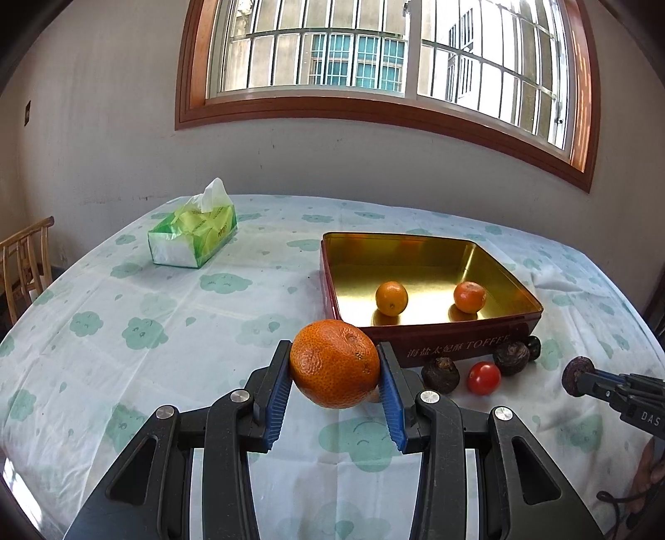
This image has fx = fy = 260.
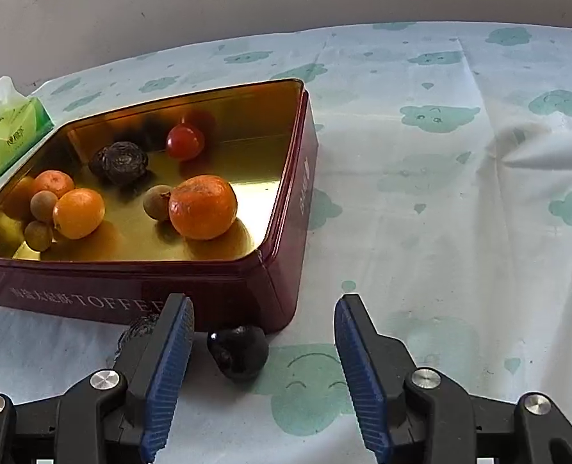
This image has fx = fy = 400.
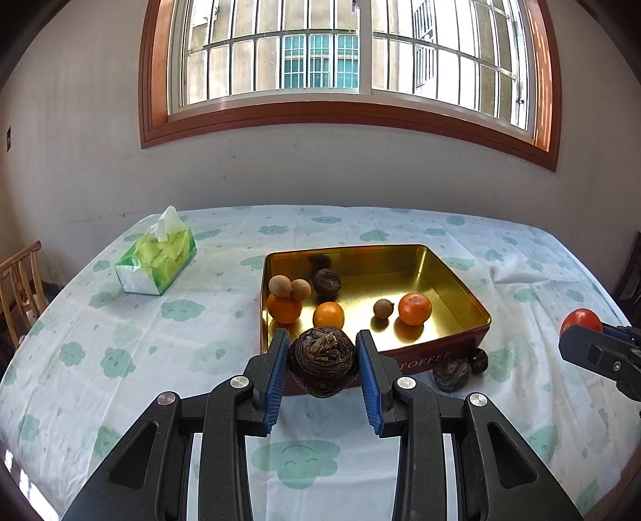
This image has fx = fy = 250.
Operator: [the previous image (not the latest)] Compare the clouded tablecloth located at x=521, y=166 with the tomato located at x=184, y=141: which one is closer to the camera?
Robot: clouded tablecloth
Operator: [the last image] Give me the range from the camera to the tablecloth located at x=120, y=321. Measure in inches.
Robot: 10.4
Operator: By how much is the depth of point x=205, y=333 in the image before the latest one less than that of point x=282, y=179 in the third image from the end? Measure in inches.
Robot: 21.1
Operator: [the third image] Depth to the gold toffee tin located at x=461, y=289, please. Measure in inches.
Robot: 10.8
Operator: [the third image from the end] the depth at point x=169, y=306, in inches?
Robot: 9.9
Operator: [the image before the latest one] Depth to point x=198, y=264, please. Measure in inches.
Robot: 6.1
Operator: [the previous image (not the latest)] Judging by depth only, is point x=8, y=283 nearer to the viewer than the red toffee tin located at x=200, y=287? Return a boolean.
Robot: false
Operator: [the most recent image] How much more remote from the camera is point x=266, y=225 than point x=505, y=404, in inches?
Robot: 13.8
